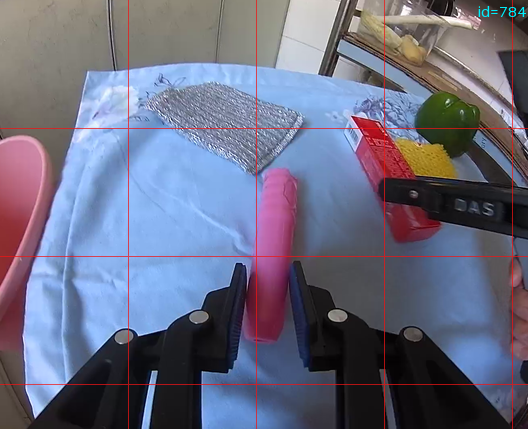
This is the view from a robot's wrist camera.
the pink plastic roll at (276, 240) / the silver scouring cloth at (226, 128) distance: 12 centimetres
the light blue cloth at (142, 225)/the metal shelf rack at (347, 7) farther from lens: The metal shelf rack
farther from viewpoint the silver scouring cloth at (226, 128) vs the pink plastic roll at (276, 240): The silver scouring cloth
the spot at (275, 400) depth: 10 centimetres
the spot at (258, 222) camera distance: 15 centimetres
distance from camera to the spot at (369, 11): 42 centimetres
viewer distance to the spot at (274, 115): 22 centimetres
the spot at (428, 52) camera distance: 42 centimetres
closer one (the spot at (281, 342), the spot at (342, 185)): The spot at (281, 342)
